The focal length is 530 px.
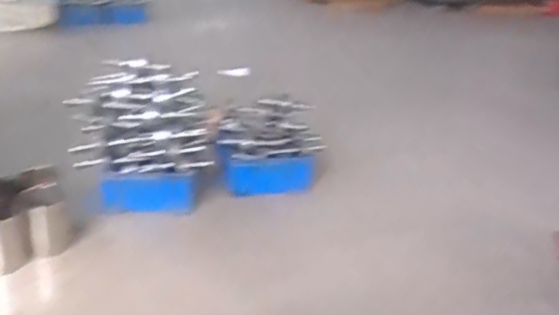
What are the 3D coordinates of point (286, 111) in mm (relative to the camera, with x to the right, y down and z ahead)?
(26, -162, 1859)

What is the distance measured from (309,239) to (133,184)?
688 mm

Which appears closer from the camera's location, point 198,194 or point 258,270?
point 198,194

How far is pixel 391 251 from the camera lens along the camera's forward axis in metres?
1.733

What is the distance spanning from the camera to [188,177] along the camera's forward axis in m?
1.694

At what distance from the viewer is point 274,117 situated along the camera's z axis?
74.58 inches

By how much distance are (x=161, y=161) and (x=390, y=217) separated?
0.743 m

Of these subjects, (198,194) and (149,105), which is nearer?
(149,105)

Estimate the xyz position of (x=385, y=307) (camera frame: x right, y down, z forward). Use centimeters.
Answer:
(37.4, 52.9, 186.2)

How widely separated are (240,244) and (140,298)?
0.663 meters

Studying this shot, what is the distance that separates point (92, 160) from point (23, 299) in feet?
1.406

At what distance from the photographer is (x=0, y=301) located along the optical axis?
1.348 metres

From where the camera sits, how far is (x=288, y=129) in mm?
1893

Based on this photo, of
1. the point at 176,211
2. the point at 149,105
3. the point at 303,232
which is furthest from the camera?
the point at 303,232

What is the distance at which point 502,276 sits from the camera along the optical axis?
139.9 centimetres

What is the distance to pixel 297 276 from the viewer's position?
208.3cm

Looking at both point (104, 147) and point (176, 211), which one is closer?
point (104, 147)

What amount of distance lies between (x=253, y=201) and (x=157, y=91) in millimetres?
555

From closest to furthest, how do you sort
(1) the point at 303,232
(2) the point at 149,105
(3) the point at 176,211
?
(2) the point at 149,105, (3) the point at 176,211, (1) the point at 303,232

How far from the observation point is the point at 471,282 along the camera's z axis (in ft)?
4.841

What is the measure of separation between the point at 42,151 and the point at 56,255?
109.7 centimetres

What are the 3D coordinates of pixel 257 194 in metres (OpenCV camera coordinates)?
(-0.079, 0.132, 1.896)

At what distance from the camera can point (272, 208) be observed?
6.289ft
